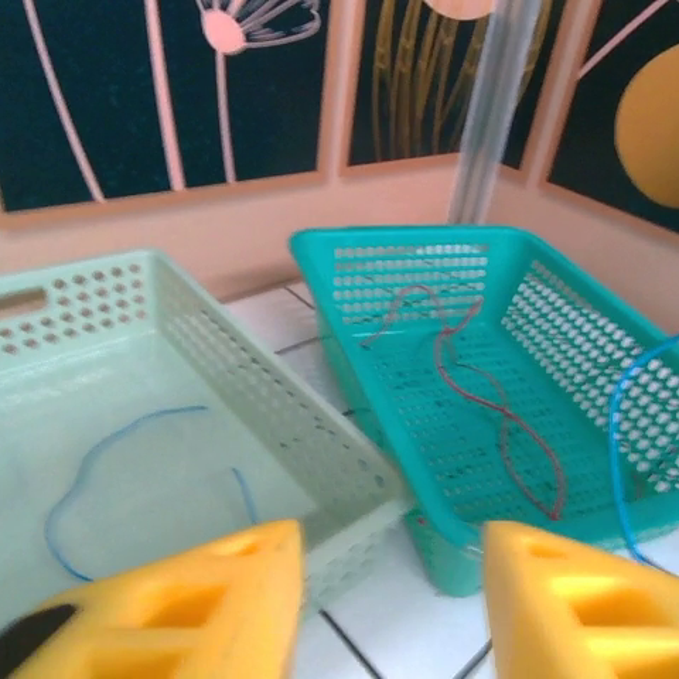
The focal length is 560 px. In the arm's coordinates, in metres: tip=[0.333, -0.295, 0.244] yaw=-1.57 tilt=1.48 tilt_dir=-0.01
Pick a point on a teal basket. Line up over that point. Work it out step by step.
Teal basket: pixel (671, 426)
Spot straight below the gripper: below the picture
Gap right in the picture ≈ 0.240 m
Gap up in the picture ≈ 0.263 m
Picture right, in the arm's axes = (cos(yaw), sin(yaw)) = (cos(-1.57), sin(-1.57)) = (0.001, -1.000)
Picture up, in the arm's axes = (-sin(yaw), cos(yaw)) = (1.000, 0.001)
Move = gap right × picture right + gap up × picture up = 0.240 × (0.001, -1.000) + 0.263 × (1.000, 0.001) = (0.263, -0.240) m
Goal = tip + move = (0.333, -0.295) + (0.263, -0.240) = (0.596, -0.535) m
Length of the move = √(0.263² + (-0.240)²) = 0.356 m
Lined up already (within 0.02 m)? 0.356 ≥ 0.02, so no
